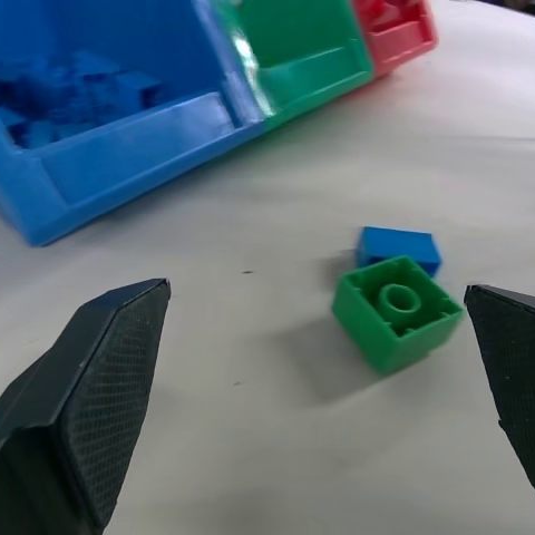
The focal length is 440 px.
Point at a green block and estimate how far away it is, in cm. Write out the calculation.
Pixel: (398, 317)
Edge pixels: (365, 267), (428, 352)
Span in the image = √((428 - 365)² + (352 - 267)²) = 106 px
True span ≈ 3.6 cm
Distance = focal length · true span / span in the image = 440 · 3.6 / 106 = 14.9 cm
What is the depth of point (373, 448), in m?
0.129
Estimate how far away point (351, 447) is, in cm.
12.8
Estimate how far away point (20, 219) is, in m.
0.133
